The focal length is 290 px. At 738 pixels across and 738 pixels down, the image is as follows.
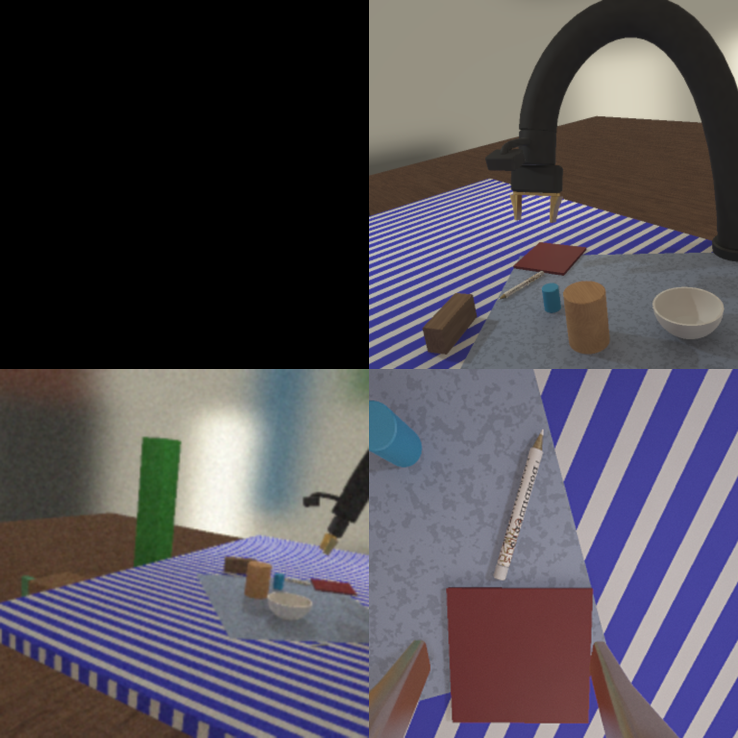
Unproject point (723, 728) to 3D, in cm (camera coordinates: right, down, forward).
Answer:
(13.7, 14.3, 23.0)

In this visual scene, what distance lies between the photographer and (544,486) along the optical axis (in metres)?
0.21

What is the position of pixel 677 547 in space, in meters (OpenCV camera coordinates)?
(0.089, -0.003, 0.221)

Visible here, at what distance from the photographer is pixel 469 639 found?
0.20 metres

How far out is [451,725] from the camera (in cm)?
21.3

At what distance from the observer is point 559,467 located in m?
0.21

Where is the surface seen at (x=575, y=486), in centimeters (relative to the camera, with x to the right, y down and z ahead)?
(1.4, -4.6, 21.3)

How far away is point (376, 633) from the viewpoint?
205 mm

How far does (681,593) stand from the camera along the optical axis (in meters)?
0.22

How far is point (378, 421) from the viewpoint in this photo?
164 mm

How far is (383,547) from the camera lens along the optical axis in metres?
0.20

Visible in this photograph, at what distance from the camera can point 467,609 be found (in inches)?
8.05
